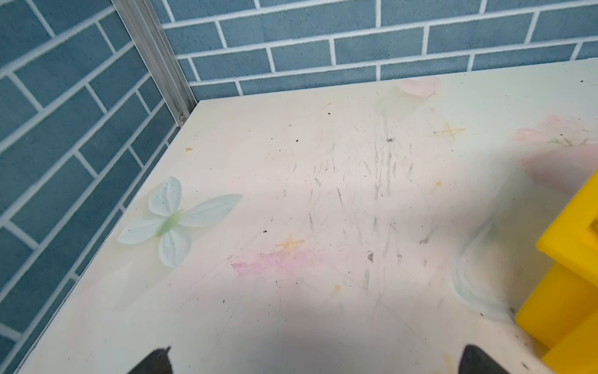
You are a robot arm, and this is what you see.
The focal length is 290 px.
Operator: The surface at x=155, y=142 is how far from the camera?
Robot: 446 mm
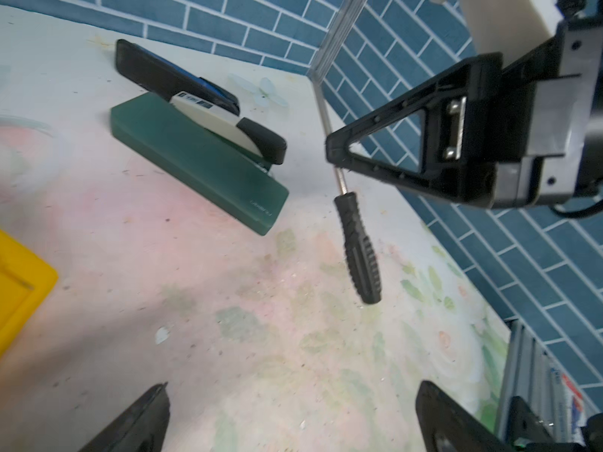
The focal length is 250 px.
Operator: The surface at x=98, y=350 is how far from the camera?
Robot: 163 mm
